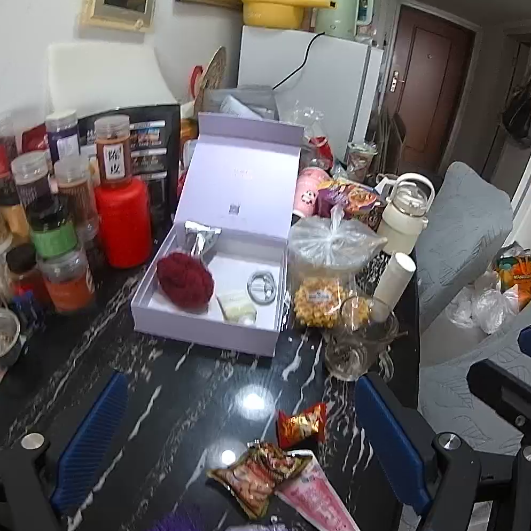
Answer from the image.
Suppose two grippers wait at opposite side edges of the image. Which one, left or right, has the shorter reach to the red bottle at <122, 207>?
left
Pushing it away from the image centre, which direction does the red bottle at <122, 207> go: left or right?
left
